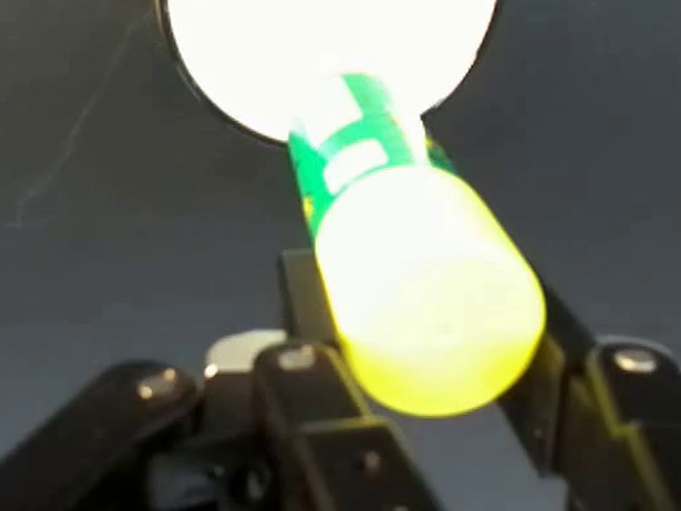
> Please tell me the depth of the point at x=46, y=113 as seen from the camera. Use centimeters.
Depth: 32.7 cm.
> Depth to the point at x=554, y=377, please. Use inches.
Looks like 5.5 in.
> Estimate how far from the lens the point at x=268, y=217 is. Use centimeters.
I'd estimate 36.7 cm.
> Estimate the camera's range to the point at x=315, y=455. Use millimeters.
Depth: 99 mm.
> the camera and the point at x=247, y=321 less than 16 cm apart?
No.
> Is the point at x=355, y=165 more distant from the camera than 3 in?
Yes.
